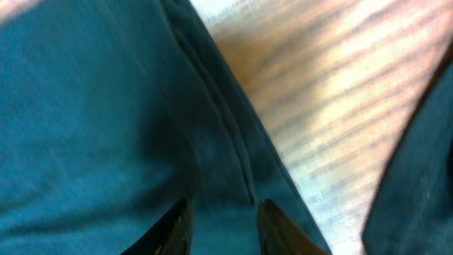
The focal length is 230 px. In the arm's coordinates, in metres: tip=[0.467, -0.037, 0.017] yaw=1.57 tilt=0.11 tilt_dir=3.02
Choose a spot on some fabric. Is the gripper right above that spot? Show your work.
Fabric: pixel (132, 134)
Spot straight below the gripper: (223, 183)
Gap right in the picture ~ -0.043 m
Gap up in the picture ~ 0.025 m
Picture right, in the arm's axes = (cos(yaw), sin(yaw)) = (cos(1.57), sin(1.57)) = (0.001, 1.000)
Picture up, in the arm's axes = (-sin(yaw), cos(yaw)) = (-1.000, 0.001)
Move = gap right * picture right + gap up * picture up = -0.043 * (0.001, 1.000) + 0.025 * (-1.000, 0.001) = (-0.025, -0.043) m
Target = tip + move = (0.467, -0.037) + (-0.025, -0.043) = (0.442, -0.080) m
Distance to move = sqrt((-0.025)**2 + (-0.043)**2) = 0.050 m
Lined up (within 0.02 m)? 0.050 >= 0.02, so no
